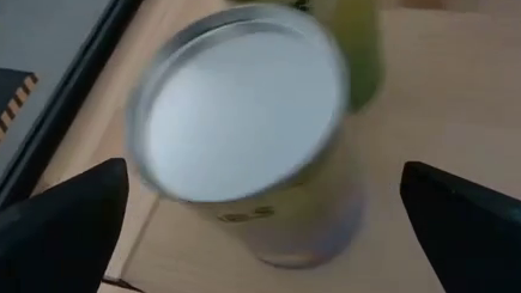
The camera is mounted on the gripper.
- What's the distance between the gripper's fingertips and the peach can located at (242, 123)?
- 0.8 inches
